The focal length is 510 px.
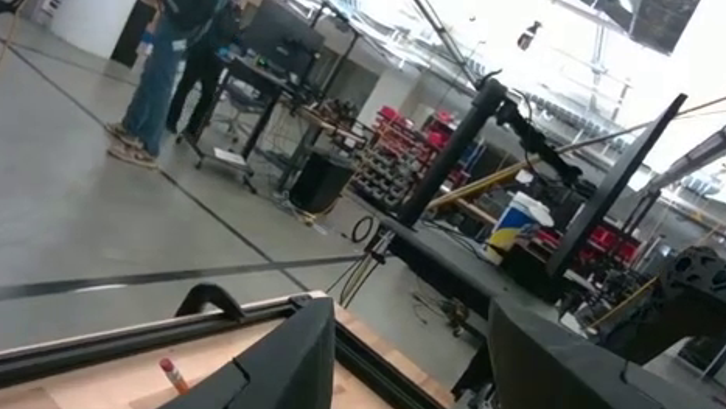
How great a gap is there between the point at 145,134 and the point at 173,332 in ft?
9.749

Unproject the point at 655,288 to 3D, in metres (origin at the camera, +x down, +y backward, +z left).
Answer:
(0.088, -0.514, -0.304)

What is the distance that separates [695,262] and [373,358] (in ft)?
1.554

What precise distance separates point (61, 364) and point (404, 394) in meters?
0.469

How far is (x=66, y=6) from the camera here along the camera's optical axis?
13.588 ft

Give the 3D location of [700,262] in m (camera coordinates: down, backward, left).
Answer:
(0.057, -0.485, -0.332)

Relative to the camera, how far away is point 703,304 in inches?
18.79

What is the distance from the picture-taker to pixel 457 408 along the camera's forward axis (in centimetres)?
71.7

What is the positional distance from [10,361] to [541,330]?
47.8cm

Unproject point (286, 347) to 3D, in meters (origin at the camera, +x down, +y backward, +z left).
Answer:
(0.022, -0.078, 0.012)

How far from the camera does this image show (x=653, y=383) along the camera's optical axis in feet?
0.219

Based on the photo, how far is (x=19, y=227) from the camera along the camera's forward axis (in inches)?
75.18

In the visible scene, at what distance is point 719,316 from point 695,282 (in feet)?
0.127

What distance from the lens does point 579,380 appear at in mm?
68

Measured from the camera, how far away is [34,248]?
185.3cm

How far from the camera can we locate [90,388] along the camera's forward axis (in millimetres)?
458

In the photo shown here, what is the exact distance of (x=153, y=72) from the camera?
3.130 m

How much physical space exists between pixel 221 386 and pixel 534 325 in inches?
2.11
